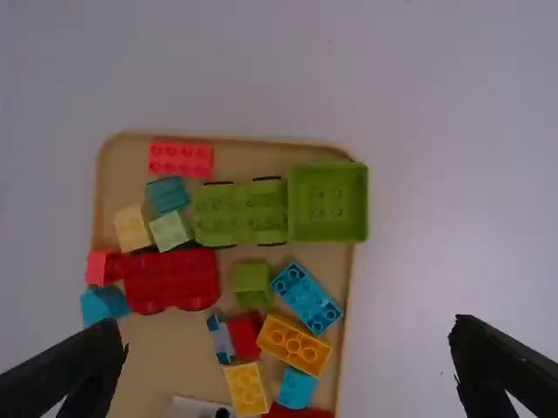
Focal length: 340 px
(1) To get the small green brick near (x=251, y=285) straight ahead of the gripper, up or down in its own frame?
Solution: Move down.
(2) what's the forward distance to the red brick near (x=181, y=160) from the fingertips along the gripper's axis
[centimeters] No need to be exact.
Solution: 25 cm from the fingertips.
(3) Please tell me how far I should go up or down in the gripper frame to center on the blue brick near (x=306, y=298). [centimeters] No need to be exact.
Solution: The gripper's vertical error to the blue brick near (x=306, y=298), expressed in its own frame, is 13 cm down.
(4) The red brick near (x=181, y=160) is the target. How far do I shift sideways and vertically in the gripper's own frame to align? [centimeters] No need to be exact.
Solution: The sideways and vertical offset from the gripper's axis to the red brick near (x=181, y=160) is 10 cm to the left and 3 cm down.
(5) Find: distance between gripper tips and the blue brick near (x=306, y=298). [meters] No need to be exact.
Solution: approx 0.21 m
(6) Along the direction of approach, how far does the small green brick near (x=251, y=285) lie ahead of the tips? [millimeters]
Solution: Roughly 174 mm ahead of the tips.
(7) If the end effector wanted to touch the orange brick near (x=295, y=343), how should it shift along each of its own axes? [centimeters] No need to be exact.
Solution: You'd move 1 cm to the right, 17 cm down and 15 cm forward.
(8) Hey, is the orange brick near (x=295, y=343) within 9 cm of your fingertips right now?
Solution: No
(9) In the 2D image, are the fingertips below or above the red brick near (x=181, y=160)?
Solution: In the 2D image, the fingertips are below the red brick near (x=181, y=160).
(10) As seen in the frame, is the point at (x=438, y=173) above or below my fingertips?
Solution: In the frame, the point at (x=438, y=173) is above the fingertips.
